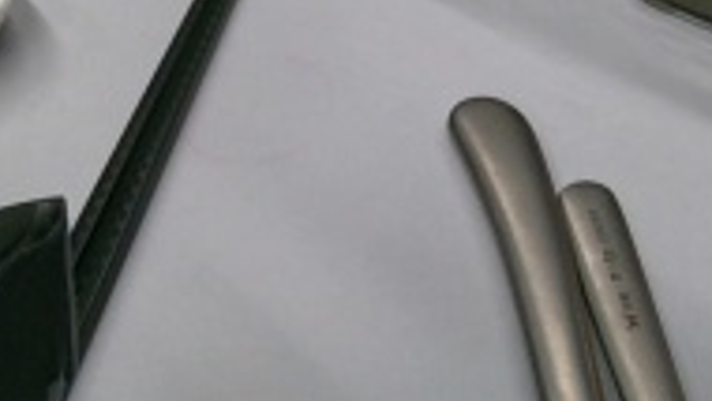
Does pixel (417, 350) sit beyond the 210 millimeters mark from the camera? nope
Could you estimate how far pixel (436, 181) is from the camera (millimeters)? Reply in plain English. From where the picture was taken, pixel (436, 181) is about 184 millimeters away.
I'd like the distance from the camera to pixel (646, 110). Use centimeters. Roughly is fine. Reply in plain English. From where the picture was taken, pixel (646, 110) is about 19 centimeters away.
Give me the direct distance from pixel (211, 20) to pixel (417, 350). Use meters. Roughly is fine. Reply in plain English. Pixel (211, 20) and pixel (417, 350) are 0.11 meters apart.
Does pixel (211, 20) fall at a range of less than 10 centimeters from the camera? nope
